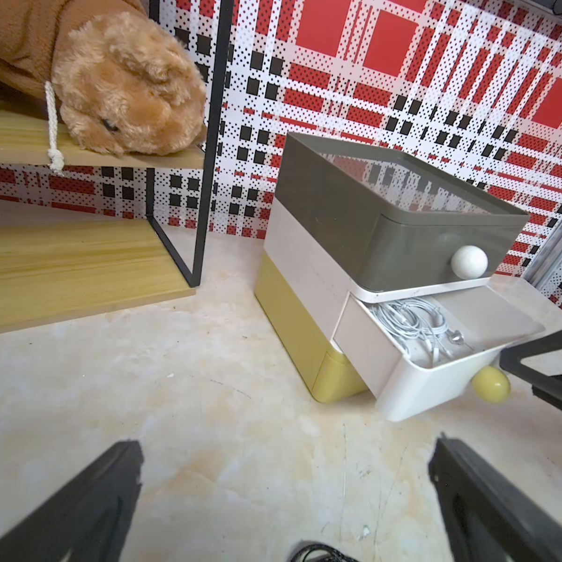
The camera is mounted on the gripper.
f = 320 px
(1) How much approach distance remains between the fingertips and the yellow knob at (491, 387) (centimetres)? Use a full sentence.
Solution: Moving straight along its axis, the tool tip reaches the level of the yellow knob at (491, 387) after 13.3 cm.
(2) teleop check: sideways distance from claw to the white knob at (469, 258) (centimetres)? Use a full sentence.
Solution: The left/right displacement of the white knob at (469, 258) relative to the tool tip is 16.2 cm right.
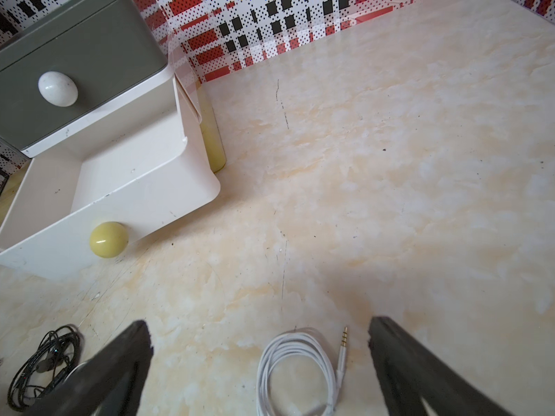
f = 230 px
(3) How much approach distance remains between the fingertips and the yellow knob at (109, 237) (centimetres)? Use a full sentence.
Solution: Moving straight along its axis, the tool tip reaches the level of the yellow knob at (109, 237) after 9.9 cm.
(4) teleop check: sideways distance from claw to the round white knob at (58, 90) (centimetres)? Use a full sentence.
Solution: The left/right displacement of the round white knob at (58, 90) relative to the tool tip is 19.1 cm left.
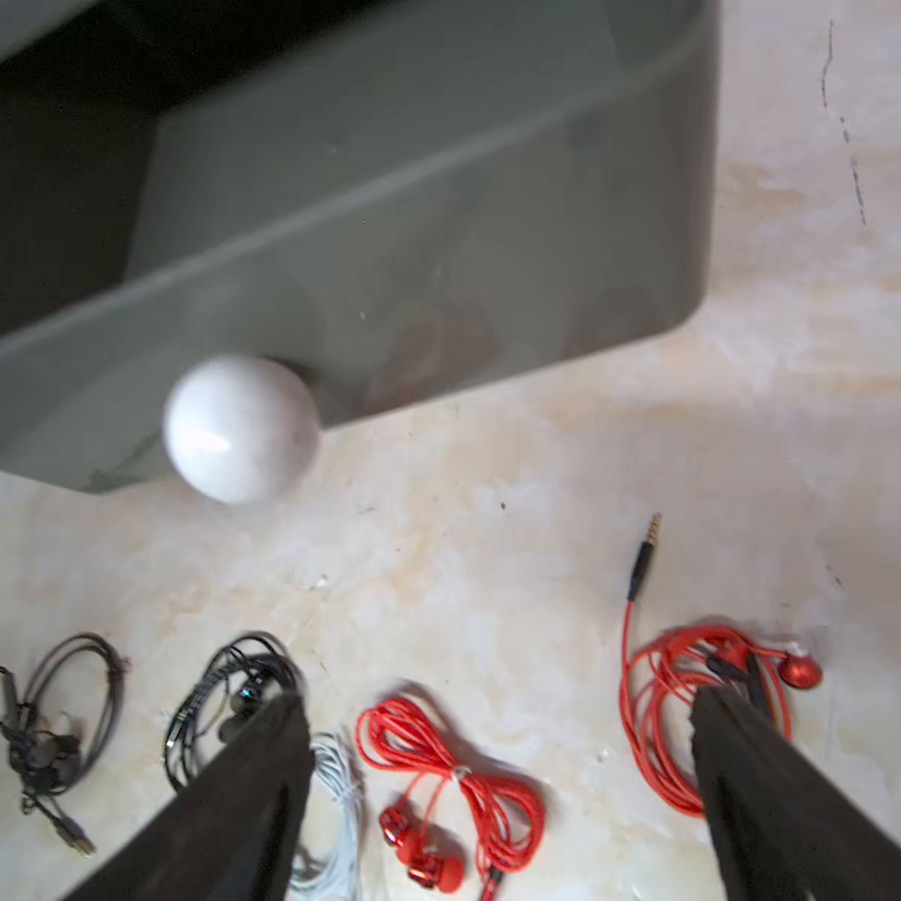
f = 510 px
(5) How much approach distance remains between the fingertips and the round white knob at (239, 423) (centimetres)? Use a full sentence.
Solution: Moving straight along its axis, the tool tip reaches the level of the round white knob at (239, 423) after 2.2 cm.
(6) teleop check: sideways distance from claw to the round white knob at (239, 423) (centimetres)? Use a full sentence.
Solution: The left/right displacement of the round white knob at (239, 423) relative to the tool tip is 4.9 cm left.
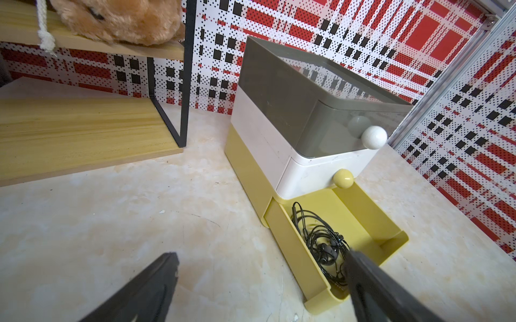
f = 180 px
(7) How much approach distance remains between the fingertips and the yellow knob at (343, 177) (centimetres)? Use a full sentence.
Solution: Moving straight along its axis, the tool tip reaches the level of the yellow knob at (343, 177) after 16.6 cm.
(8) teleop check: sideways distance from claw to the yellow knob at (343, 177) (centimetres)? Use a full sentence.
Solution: The left/right displacement of the yellow knob at (343, 177) relative to the tool tip is 12.2 cm right.
